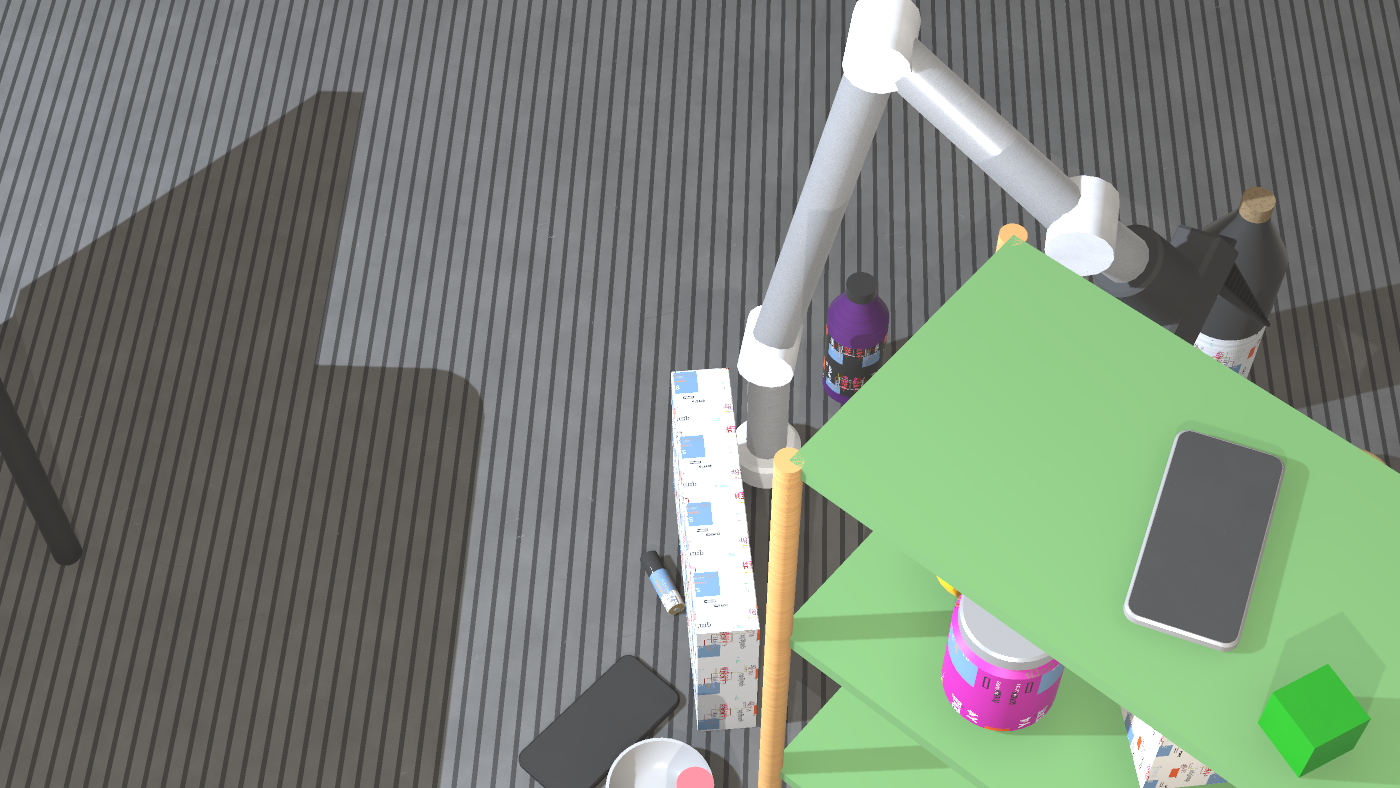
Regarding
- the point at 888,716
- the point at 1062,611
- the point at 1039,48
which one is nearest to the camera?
the point at 1062,611

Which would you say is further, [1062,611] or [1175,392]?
[1175,392]

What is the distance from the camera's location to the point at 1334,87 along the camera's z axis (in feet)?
7.850

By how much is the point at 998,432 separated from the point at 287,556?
0.949 m

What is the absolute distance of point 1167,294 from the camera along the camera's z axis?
1.660 meters

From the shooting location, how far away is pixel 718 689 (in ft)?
6.118

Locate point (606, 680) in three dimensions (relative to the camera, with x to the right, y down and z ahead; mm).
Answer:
(-87, 268, 1953)

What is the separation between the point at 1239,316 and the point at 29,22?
143.3 cm

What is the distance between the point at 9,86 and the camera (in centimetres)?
239.9

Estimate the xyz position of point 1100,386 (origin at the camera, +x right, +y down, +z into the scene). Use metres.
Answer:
(0.255, -0.005, 1.330)

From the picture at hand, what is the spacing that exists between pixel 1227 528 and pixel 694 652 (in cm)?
70.6

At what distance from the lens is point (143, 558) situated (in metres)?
2.040

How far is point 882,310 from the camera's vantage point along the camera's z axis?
2051mm

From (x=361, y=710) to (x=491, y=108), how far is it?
2.491 feet

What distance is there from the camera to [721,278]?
7.337ft

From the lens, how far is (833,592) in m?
1.497

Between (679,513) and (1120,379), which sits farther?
(679,513)

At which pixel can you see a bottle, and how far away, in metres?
(854, 337), 2.048 metres
